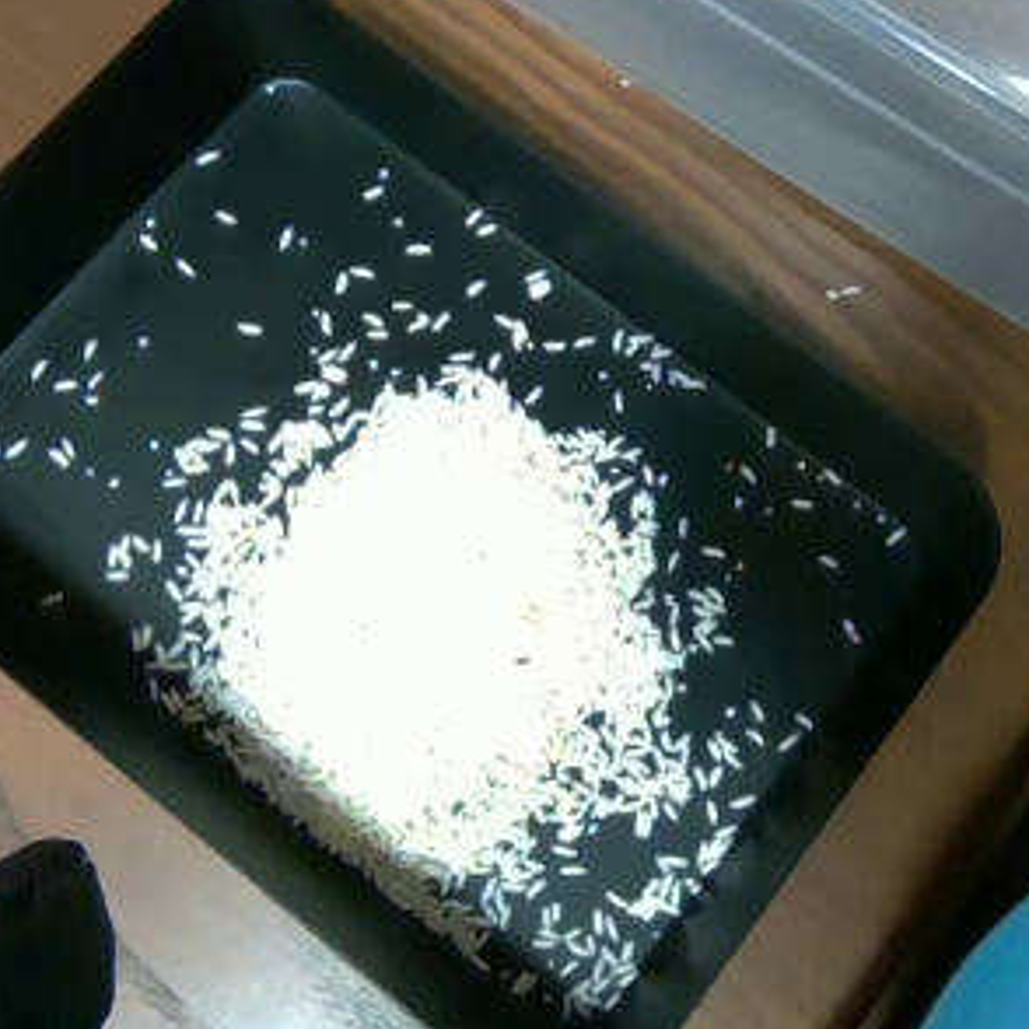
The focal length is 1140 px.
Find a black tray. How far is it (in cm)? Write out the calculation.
Location: (246, 40)
Opposite edges: (0, 178), (809, 842)
Size in pixels = sqrt((809 - 0)**2 + (842 - 178)**2) = 1047 px
True size ~ 27.6 cm
Depth = focal length * true size / size in pixels = 1140 * 27.6 / 1047 = 30.1 cm
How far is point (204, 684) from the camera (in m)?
0.309
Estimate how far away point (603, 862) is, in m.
0.304
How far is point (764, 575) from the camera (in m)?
0.322
